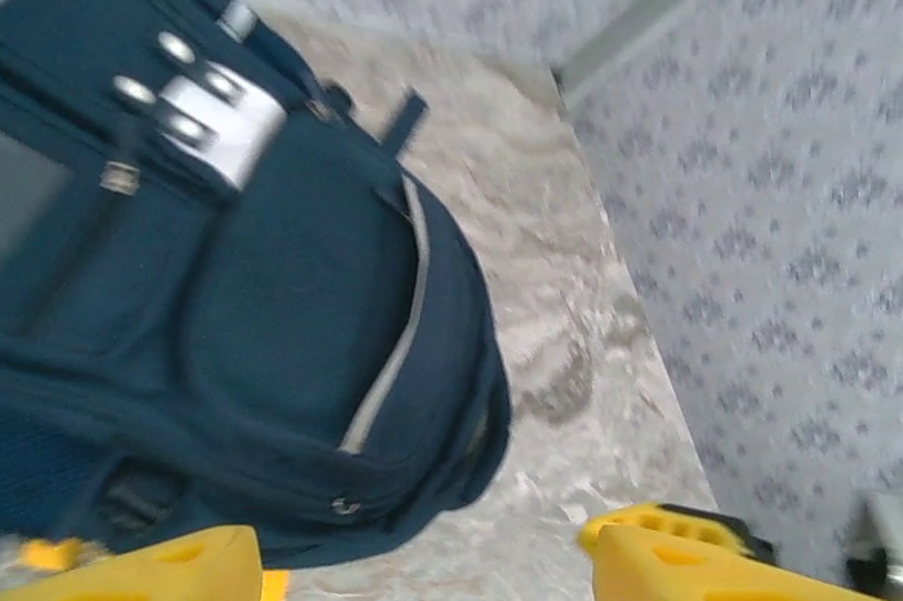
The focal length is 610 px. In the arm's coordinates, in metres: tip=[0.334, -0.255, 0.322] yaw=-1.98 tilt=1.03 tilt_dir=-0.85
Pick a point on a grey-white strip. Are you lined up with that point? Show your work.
Grey-white strip: pixel (360, 425)
Spot straight below the gripper: (142, 594)
Offset right in the picture ≈ 0.097 m
Offset up in the picture ≈ 0.088 m
Picture right, in the arm's axes = (cos(yaw), sin(yaw)) = (cos(-1.98), sin(-1.98)) = (-0.398, -0.917)
Picture up, in the arm's axes = (-sin(yaw), cos(yaw)) = (0.917, -0.398)
Move = offset right * picture right + offset up * picture up = 0.097 * (-0.398, -0.917) + 0.088 * (0.917, -0.398) = (0.042, -0.124) m
Goal = tip + move = (0.334, -0.255) + (0.042, -0.124) = (0.376, -0.379) m
Length of the move = sqrt(0.042^2 + (-0.124)^2) = 0.131 m
Lined up (within 0.02 m)? 0.131 >= 0.02, so no
